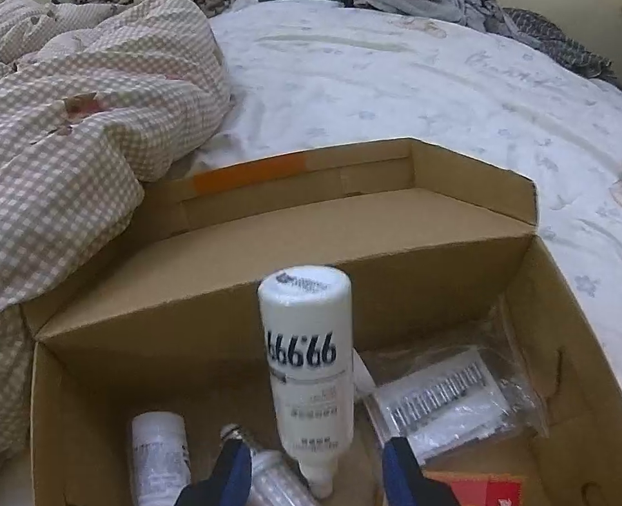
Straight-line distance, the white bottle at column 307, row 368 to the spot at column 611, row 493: 18.2 centimeters.
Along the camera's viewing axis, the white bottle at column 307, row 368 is 15.8 centimeters out.
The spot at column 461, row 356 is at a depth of 24.3 centimeters.
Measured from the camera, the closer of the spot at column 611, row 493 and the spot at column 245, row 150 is the spot at column 611, row 493.
